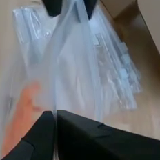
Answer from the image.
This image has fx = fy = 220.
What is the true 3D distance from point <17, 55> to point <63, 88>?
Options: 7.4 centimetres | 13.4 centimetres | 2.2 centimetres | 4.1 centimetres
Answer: 7.4 centimetres
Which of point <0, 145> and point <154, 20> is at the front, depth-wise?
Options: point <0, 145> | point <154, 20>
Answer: point <0, 145>
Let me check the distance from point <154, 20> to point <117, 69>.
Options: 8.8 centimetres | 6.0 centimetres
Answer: 8.8 centimetres
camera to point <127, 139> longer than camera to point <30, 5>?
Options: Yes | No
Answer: No
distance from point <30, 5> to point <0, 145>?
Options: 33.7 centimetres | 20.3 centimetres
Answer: 20.3 centimetres
